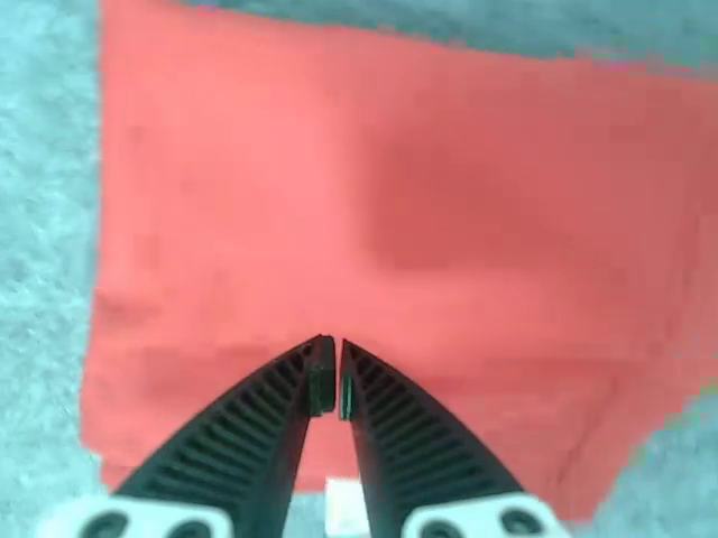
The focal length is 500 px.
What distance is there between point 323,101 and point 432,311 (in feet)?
0.246

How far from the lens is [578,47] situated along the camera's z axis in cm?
13.6

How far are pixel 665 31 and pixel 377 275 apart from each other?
10.5 centimetres

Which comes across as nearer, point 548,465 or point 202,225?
point 202,225

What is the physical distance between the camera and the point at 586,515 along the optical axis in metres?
0.206

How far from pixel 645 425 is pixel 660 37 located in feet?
0.436

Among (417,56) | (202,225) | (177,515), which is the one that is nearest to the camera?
(177,515)

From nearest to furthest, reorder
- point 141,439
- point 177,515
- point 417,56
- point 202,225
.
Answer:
1. point 177,515
2. point 417,56
3. point 202,225
4. point 141,439

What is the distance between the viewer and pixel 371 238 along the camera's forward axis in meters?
0.159

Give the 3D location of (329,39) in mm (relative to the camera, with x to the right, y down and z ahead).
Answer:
(-11, -62, 136)

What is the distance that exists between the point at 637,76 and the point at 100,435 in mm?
214

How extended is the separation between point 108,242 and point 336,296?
74mm

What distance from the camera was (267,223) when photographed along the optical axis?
158mm

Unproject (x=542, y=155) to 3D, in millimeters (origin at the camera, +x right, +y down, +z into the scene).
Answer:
(51, -33, 148)

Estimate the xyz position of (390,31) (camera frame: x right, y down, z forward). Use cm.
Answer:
(0.6, -6.3, 13.5)

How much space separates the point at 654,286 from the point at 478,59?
93mm

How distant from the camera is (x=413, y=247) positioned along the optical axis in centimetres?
16.0

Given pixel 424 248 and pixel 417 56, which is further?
pixel 424 248

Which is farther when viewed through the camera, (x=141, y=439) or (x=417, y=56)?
(x=141, y=439)

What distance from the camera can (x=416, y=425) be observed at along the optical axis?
10.0cm

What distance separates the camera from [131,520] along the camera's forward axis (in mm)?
70

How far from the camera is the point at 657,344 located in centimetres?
17.3

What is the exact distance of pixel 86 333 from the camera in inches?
6.87
